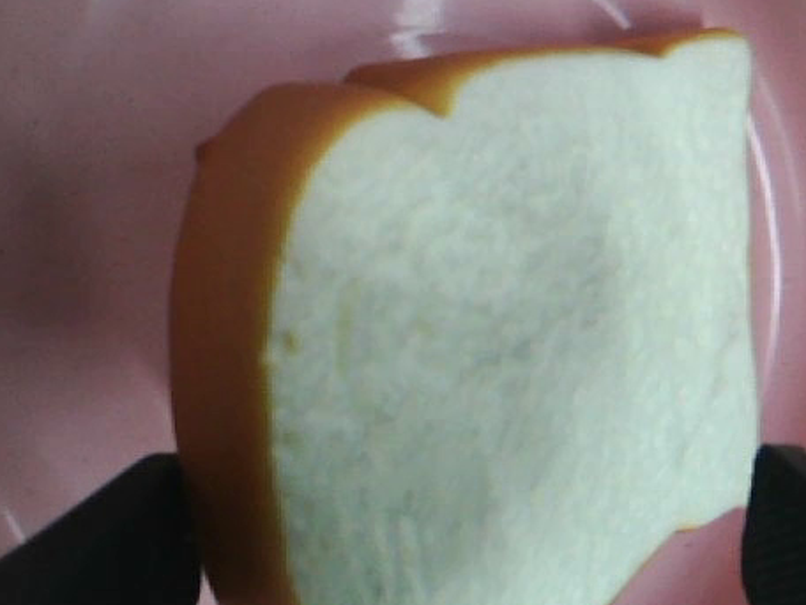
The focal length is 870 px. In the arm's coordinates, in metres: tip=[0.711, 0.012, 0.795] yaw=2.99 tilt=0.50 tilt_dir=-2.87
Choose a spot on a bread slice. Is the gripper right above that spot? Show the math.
Bread slice: at (463, 382)
Spot straight below the gripper: (465, 507)
Gap right in the image: about 0.000 m
Gap up in the image: about 0.018 m
Image right, in the arm's axes = (cos(yaw), sin(yaw)) = (cos(2.99), sin(2.99)) = (-0.989, 0.151)
Image up, in the arm's axes = (-sin(yaw), cos(yaw)) = (-0.151, -0.989)
Move = gap right * image right + gap up * image up = 0.000 * (-0.989, 0.151) + 0.018 * (-0.151, -0.989) = (-0.003, -0.018) m
Goal = tip + move = (0.711, 0.012) + (-0.003, -0.018) = (0.708, -0.006) m
Distance to move = sqrt((-0.003)^2 + (-0.018)^2) = 0.018 m
Lined up (within 0.02 m)? 0.018 < 0.02, so yes
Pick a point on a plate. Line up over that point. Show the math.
Plate: at (98, 32)
Spot straight below the gripper: (465, 507)
Gap right in the image: about -0.040 m
Gap up in the image: about 0.067 m
Image right, in the arm's axes = (cos(yaw), sin(yaw)) = (cos(2.99), sin(2.99)) = (-0.989, 0.151)
Image up, in the arm's axes = (-sin(yaw), cos(yaw)) = (-0.151, -0.989)
Move = gap right * image right + gap up * image up = -0.040 * (-0.989, 0.151) + 0.067 * (-0.151, -0.989) = (0.029, -0.072) m
Goal = tip + move = (0.711, 0.012) + (0.029, -0.072) = (0.740, -0.060) m
Distance to move = sqrt(0.029^2 + (-0.072)^2) = 0.078 m
Lined up before the move (within 0.02 m)? 0.078 >= 0.02, so no
